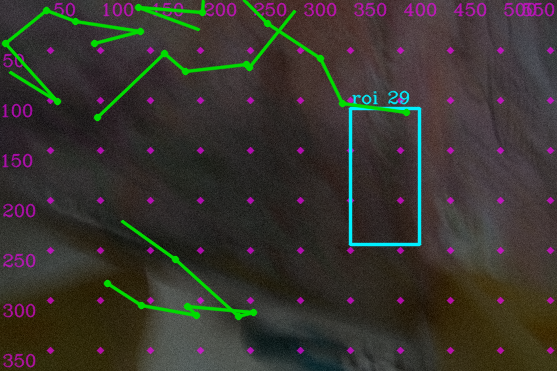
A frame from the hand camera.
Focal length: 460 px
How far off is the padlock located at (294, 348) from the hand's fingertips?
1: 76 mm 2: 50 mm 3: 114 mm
2
